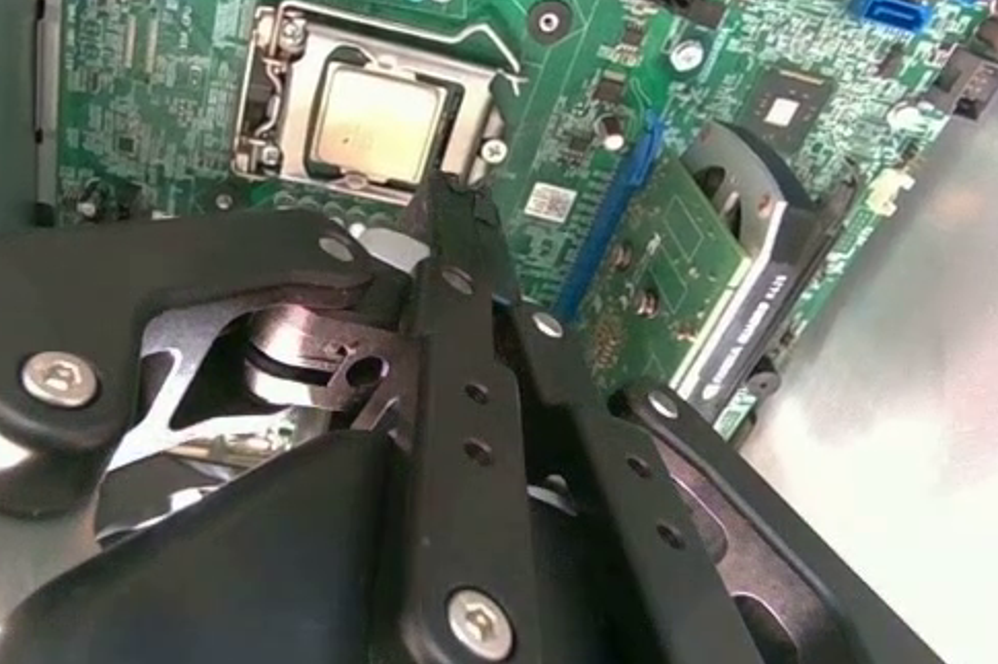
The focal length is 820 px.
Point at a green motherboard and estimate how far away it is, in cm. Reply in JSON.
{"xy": [573, 79], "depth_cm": 22.5}
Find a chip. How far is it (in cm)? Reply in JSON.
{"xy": [789, 99], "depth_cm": 22.6}
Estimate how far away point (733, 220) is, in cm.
18.9
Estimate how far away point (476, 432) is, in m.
0.09
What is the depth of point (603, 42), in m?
0.22
